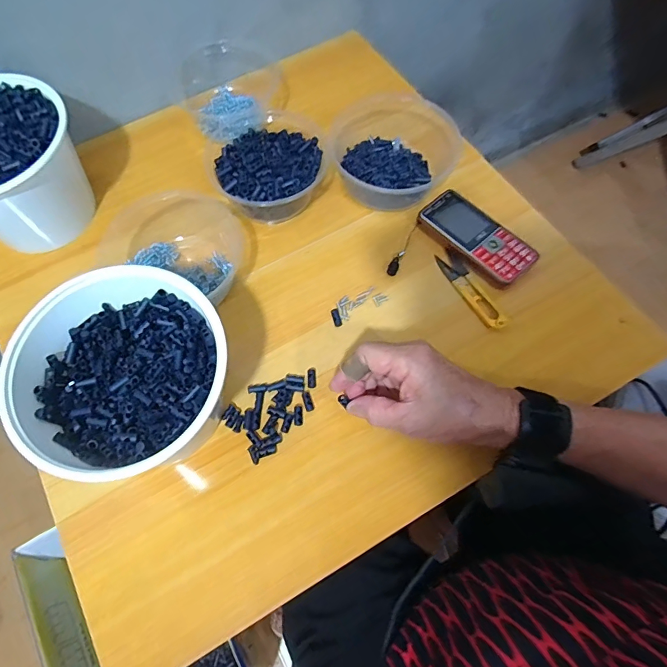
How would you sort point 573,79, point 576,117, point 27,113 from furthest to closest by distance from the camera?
point 576,117, point 573,79, point 27,113

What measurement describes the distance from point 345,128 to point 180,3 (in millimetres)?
250

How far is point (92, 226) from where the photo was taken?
0.513 m

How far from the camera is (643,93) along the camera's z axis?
4.318 ft

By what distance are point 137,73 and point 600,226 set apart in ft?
4.000

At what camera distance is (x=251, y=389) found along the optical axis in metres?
0.412

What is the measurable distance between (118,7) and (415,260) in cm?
45.3

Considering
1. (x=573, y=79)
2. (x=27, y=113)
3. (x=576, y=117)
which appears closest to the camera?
(x=27, y=113)

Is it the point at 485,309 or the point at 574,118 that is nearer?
the point at 485,309

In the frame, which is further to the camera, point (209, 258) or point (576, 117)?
point (576, 117)

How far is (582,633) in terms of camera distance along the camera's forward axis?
0.903 feet

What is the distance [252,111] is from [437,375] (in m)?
0.449

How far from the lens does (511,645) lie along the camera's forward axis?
287mm

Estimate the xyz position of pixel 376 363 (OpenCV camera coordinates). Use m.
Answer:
(0.033, 0.025, 0.348)

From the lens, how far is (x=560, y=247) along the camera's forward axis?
494mm

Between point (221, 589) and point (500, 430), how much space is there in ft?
0.851

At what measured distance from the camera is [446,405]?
0.333 m

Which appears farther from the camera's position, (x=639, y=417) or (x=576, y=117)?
(x=576, y=117)

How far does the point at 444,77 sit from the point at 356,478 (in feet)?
2.878

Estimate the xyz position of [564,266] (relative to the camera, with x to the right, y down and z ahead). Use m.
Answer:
(0.245, -0.070, 0.484)

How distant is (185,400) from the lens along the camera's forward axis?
1.083 feet

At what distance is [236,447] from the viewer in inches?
15.38

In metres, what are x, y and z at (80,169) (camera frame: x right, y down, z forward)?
(-0.292, -0.187, 0.475)
